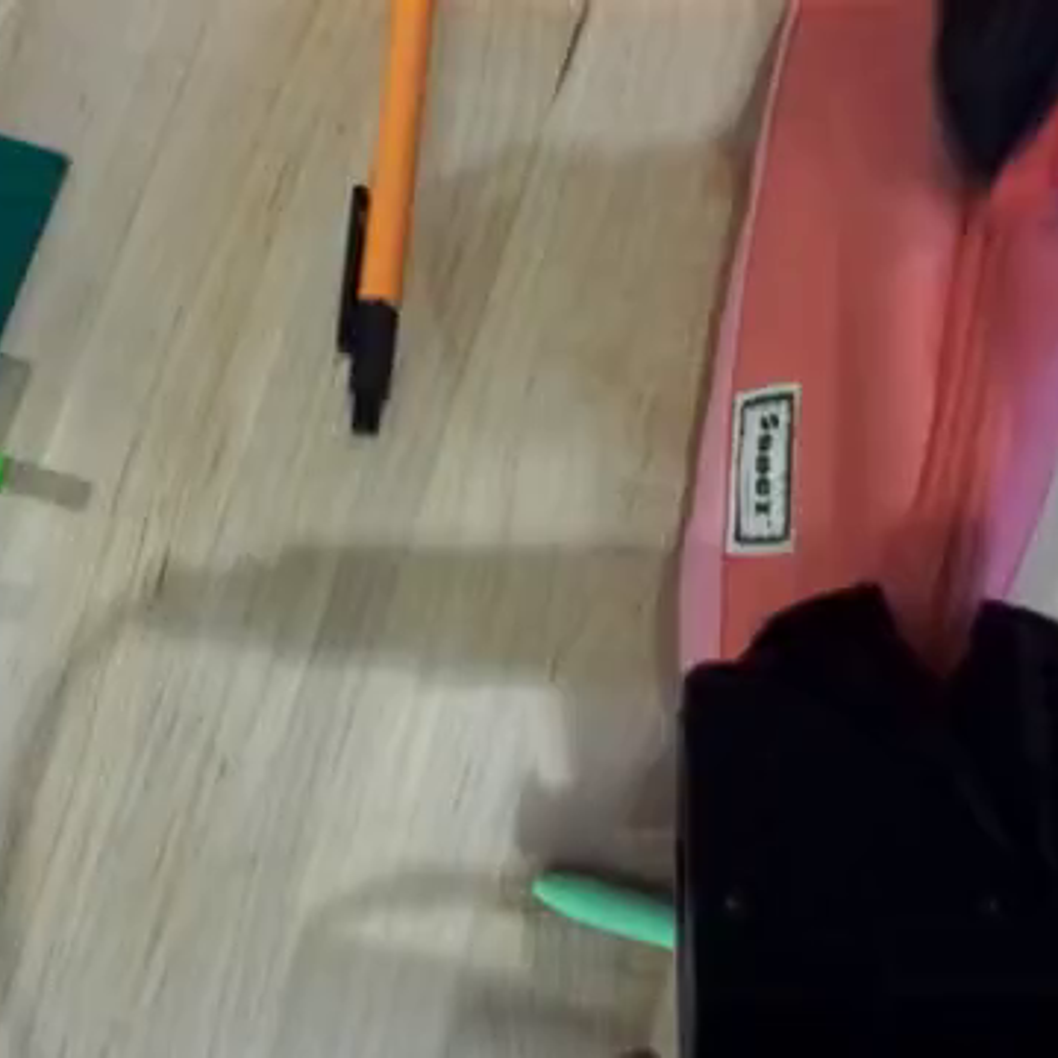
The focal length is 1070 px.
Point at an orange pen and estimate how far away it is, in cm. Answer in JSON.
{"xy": [383, 207], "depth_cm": 27.2}
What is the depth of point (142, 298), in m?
0.27
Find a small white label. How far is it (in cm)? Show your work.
Pixel: (768, 407)
Opposite edges: (760, 551), (766, 390)
Apparent span = √((766 − 760)² + (551 − 390)²) = 161 px
True span ≈ 3.5 cm
Depth = focal length × true span / apparent span = 1070 × 3.5 / 161 = 23.3 cm
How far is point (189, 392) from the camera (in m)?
0.27
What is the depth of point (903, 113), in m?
0.21
